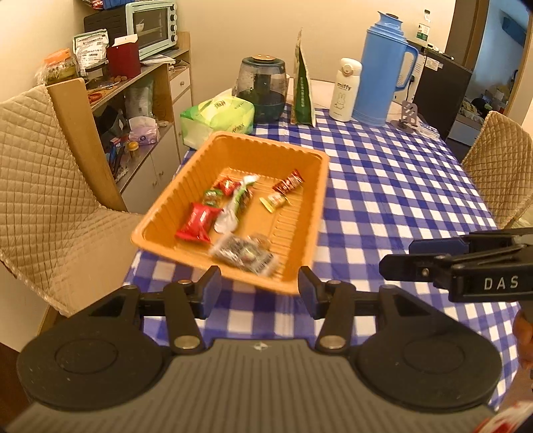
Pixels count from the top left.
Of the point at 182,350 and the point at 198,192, the point at 182,350 is higher.
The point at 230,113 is 70 millimetres above the work surface.
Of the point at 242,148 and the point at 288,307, the point at 242,148 is higher.
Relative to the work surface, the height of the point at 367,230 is 0 millimetres.
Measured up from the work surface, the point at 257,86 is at 99 millimetres.
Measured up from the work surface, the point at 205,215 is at 30 millimetres.
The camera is 294 millimetres above the work surface.
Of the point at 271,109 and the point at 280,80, the point at 280,80 is higher.
